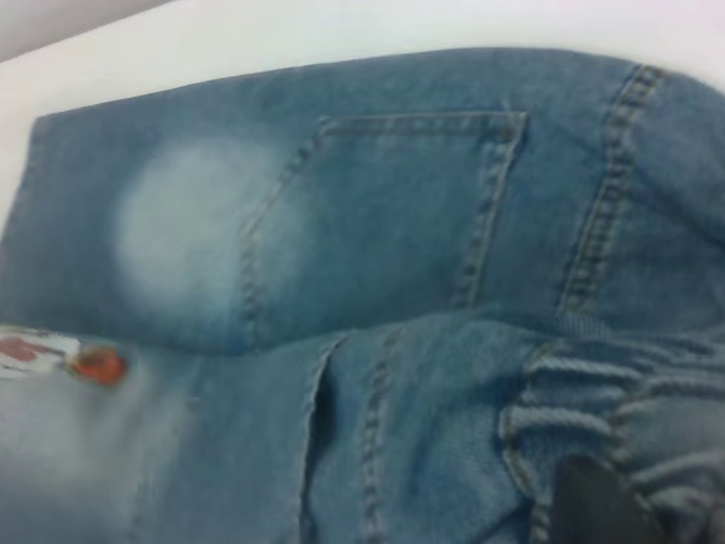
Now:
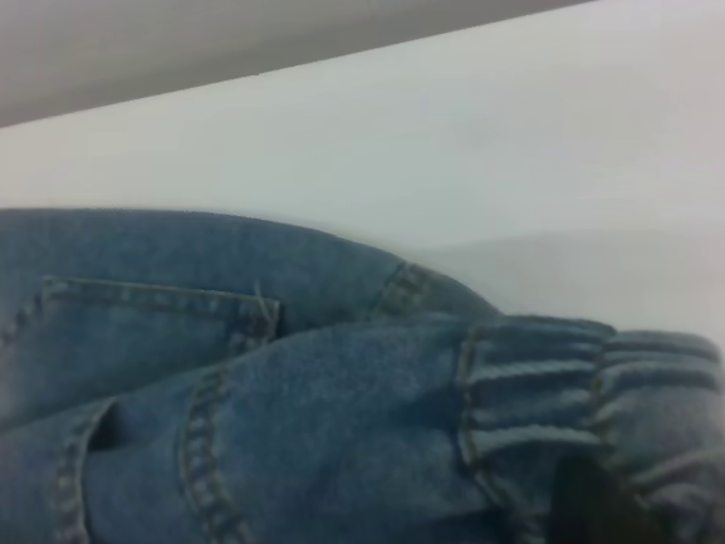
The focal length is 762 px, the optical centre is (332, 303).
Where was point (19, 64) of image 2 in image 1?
out of view
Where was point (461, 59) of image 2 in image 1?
out of view
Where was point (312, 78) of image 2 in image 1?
out of view
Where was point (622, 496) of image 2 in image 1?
on the gripper
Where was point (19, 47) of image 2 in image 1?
out of view
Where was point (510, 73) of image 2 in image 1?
out of view
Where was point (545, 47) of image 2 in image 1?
out of view
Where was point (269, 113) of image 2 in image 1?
out of view
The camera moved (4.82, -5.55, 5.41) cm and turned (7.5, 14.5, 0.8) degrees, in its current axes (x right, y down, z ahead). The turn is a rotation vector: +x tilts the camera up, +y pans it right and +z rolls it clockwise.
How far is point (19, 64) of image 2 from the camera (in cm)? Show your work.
In image 1: out of view, so can't triangulate
Depth by eye ≈ 36.4 cm
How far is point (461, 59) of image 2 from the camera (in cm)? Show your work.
In image 1: out of view, so can't triangulate
Depth by eye ≈ 25.3 cm
